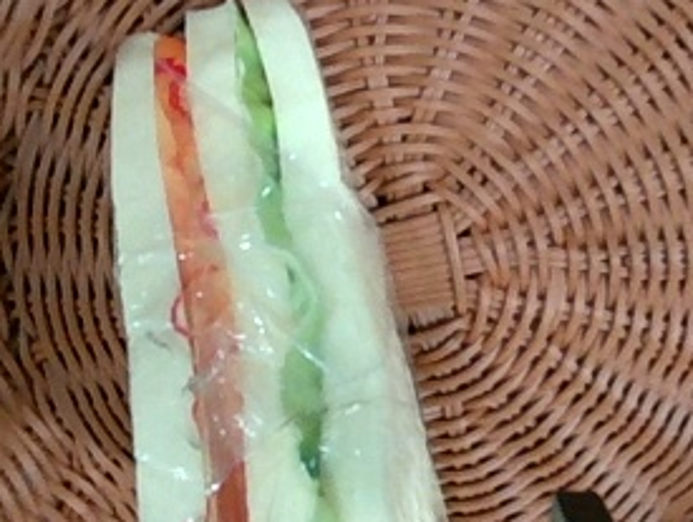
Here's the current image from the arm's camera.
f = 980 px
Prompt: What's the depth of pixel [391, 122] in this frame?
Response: Pixel [391, 122] sits about 249 mm away.

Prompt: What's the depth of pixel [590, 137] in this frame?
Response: Pixel [590, 137] sits about 244 mm away.

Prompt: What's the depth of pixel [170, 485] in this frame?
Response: Pixel [170, 485] sits about 173 mm away.

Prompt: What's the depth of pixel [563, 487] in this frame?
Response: Pixel [563, 487] sits about 269 mm away.

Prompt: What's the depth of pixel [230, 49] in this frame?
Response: Pixel [230, 49] sits about 220 mm away.

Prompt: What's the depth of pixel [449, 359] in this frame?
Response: Pixel [449, 359] sits about 265 mm away.

